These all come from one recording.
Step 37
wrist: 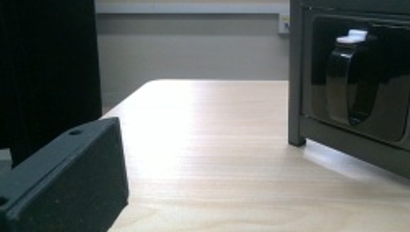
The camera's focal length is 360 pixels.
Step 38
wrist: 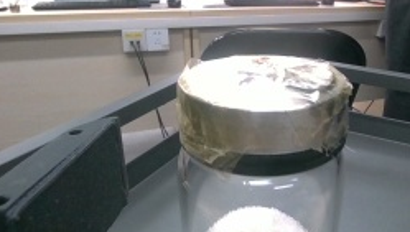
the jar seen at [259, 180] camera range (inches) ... 4.2
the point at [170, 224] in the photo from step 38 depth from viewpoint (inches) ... 8.9
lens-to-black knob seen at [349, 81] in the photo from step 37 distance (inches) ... 8.1
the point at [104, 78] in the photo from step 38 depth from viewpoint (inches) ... 58.4
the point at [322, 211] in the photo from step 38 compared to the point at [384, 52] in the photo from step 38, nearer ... point at [322, 211] in the photo from step 38
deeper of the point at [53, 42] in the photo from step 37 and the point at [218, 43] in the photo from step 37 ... point at [218, 43] in the photo from step 37
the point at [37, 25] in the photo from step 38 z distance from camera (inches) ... 53.5
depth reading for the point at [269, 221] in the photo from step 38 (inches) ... 4.4
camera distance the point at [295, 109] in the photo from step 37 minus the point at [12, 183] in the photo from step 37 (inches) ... 8.4
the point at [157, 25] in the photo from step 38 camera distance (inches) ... 57.0
